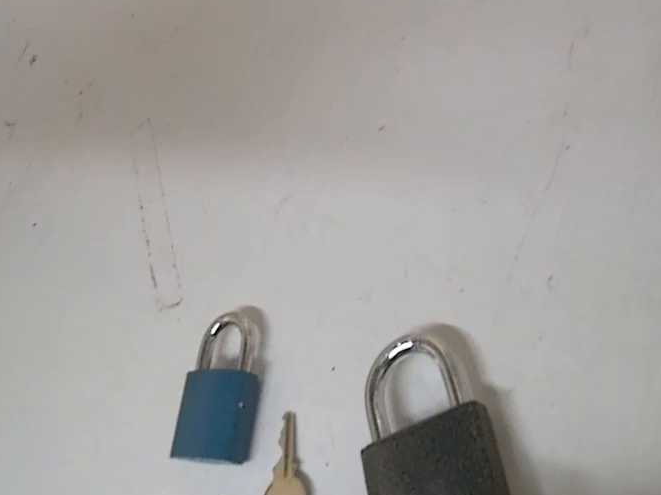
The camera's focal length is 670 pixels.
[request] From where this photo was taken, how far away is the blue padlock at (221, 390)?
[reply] Approximately 19.3 centimeters.
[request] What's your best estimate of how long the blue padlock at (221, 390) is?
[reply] Looks like 4.4 centimeters.
